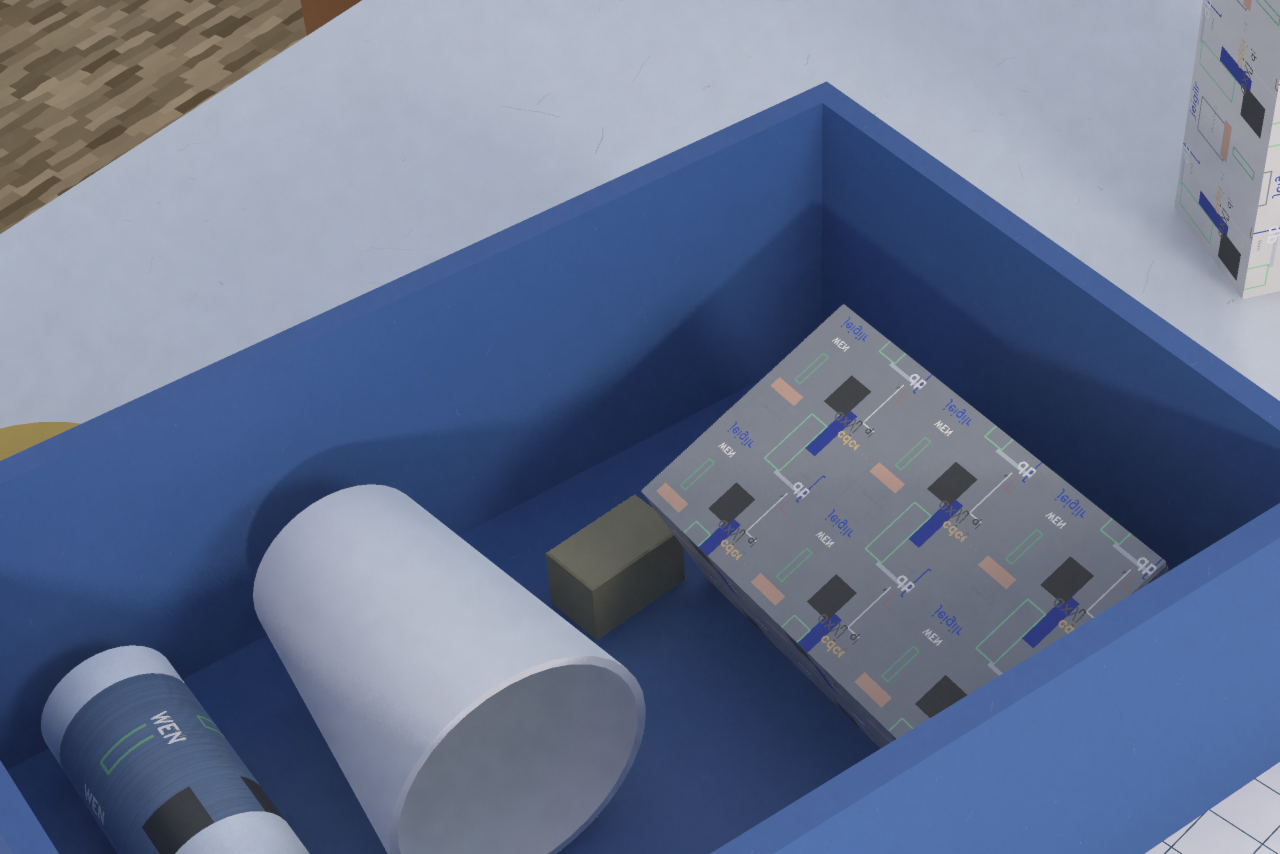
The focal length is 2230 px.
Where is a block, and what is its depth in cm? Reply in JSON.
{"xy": [614, 567], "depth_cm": 76.4}
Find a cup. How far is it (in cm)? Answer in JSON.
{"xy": [425, 659], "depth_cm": 65.8}
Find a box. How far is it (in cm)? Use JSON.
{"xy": [889, 530], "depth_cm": 70.0}
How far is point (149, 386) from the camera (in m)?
0.892
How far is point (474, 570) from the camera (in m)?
0.693
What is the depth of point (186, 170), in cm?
99.9
